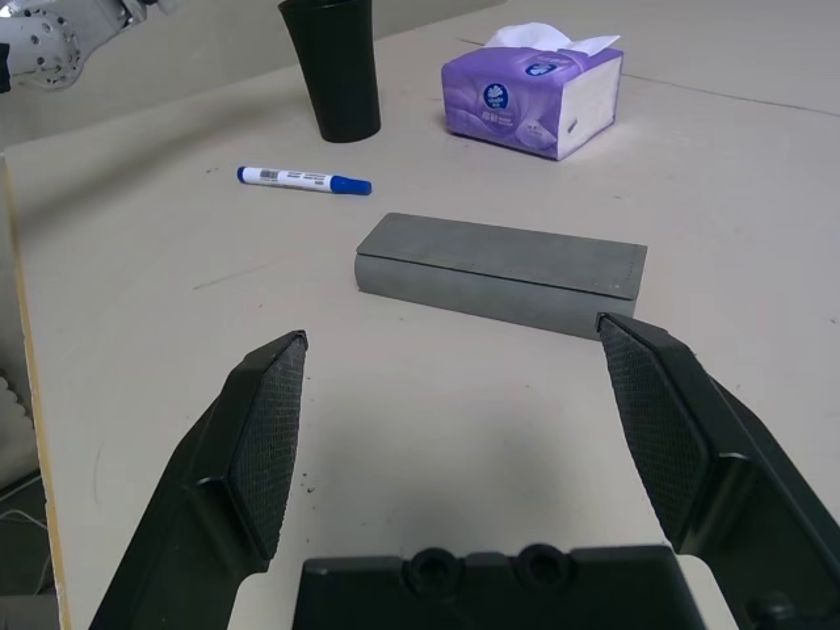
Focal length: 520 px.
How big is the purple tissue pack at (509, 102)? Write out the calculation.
Physical span ≈ 14.4 cm
Endpoints: (445, 102), (615, 104)
Span in the image = sqrt((615 - 445)^2 + (104 - 102)^2) = 170 px
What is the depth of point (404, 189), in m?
0.41
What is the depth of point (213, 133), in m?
0.55
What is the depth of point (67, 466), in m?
0.24
